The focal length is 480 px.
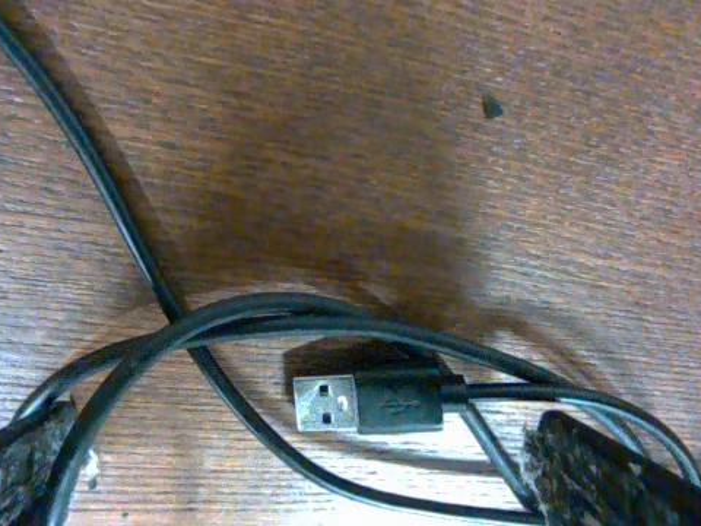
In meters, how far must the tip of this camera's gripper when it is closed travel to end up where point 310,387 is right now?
0.009

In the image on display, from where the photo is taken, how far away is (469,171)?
0.315ft

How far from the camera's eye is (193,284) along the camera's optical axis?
9.1 centimetres

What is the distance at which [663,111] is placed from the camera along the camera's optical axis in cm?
10.1

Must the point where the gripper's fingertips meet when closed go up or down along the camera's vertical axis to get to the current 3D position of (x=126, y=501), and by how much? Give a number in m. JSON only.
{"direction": "down", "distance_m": 0.019}

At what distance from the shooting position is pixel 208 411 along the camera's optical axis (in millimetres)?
99

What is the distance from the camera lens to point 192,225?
0.289 feet

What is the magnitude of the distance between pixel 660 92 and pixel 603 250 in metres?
0.033

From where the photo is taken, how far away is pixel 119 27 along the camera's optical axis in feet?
0.253

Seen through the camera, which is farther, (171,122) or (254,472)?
(254,472)

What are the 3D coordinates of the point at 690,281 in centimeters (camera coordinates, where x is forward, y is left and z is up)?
(11.3, -7.7, -0.4)

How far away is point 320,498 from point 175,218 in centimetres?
7.3

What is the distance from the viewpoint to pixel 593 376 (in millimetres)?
116

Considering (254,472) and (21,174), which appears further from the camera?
(254,472)

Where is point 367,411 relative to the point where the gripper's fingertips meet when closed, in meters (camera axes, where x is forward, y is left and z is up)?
(0.004, -0.011, 0.003)

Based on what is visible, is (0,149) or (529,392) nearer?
(0,149)

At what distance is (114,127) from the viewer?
0.081 m

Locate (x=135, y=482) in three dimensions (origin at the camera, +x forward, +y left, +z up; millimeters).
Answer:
(100, 47, -48)

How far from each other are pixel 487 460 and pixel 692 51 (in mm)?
98

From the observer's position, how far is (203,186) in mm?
87

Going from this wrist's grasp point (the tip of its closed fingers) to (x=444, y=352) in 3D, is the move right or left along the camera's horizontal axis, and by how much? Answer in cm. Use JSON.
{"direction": "right", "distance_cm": 2.8}

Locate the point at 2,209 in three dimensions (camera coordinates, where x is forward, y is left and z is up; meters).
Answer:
(0.081, 0.063, 0.010)

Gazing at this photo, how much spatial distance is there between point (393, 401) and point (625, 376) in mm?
60

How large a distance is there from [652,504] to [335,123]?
0.077 meters

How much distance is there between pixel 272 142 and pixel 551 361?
79 millimetres
